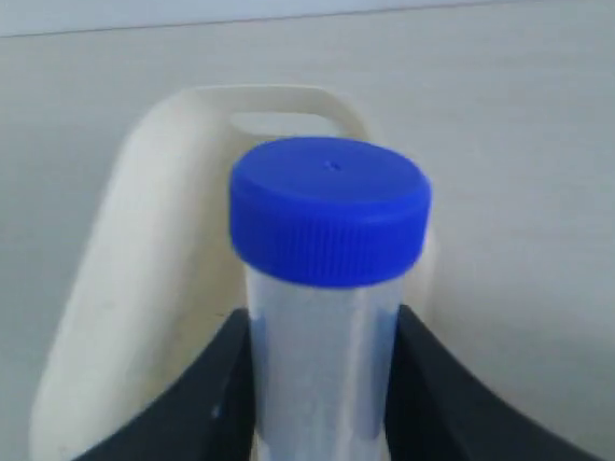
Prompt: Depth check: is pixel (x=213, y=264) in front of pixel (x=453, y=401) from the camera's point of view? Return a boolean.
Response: False

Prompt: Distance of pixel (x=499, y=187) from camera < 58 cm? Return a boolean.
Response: True

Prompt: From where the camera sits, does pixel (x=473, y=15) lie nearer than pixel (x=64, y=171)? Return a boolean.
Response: True

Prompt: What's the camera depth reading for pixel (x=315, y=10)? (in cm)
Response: 48.8

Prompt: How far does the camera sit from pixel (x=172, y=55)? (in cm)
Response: 55.5

